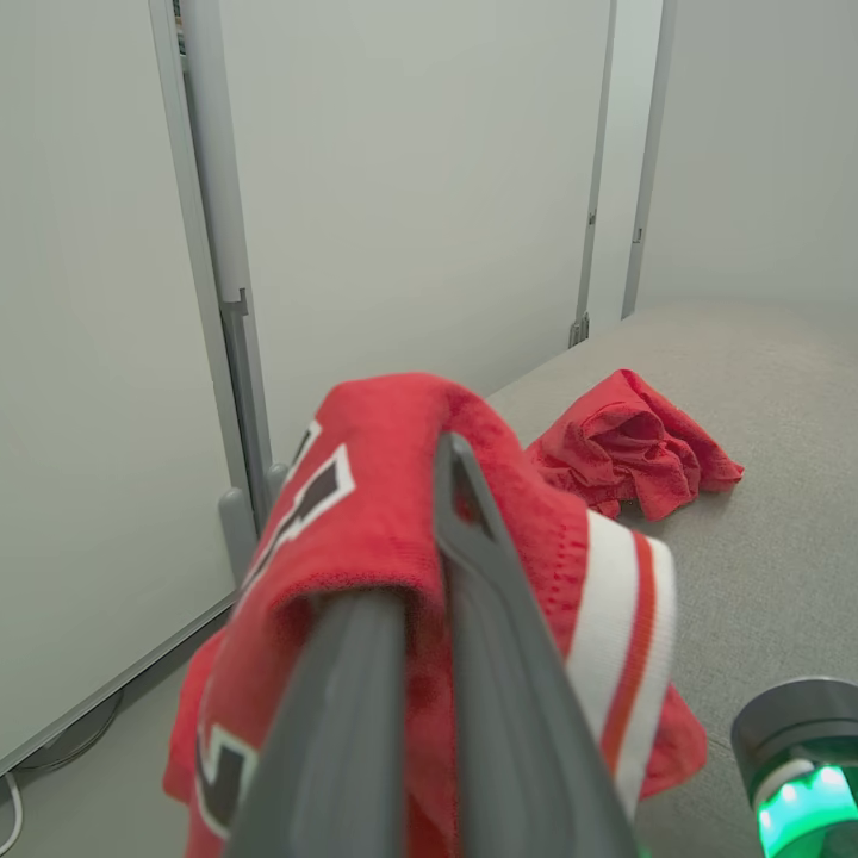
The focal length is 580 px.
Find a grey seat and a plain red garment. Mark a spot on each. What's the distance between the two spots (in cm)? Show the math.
Grey seat: at (826, 558), depth: about 46.5 cm
Plain red garment: at (625, 451), depth: about 47.6 cm
Offset across the image: about 18.4 cm
Depth offset = 47.6 - 46.5 = 1.1 cm
Straight-line distance = sqrt(offset across the image^2 + depth offset^2) = sqrt(18.4^2 + 1.1^2) = 18.4 cm
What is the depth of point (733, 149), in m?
1.23
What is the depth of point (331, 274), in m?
0.83
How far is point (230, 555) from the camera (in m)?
0.82
